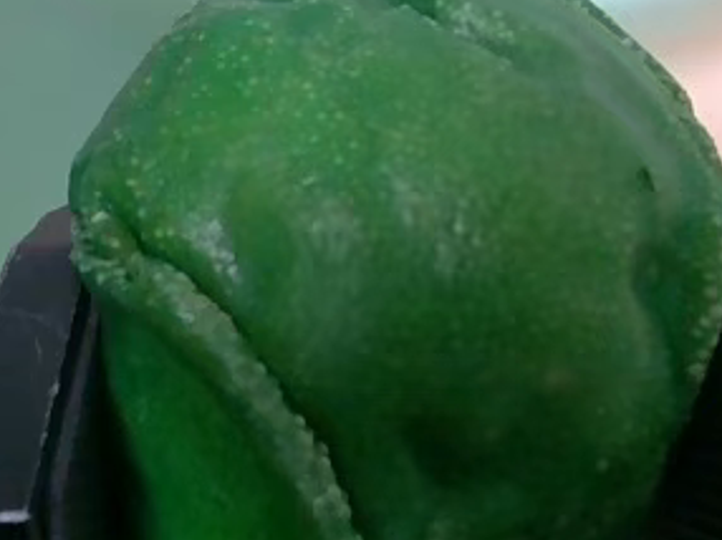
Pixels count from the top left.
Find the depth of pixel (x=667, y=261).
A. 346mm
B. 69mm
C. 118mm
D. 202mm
B. 69mm

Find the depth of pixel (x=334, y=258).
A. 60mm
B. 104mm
A. 60mm

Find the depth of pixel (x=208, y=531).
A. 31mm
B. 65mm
B. 65mm

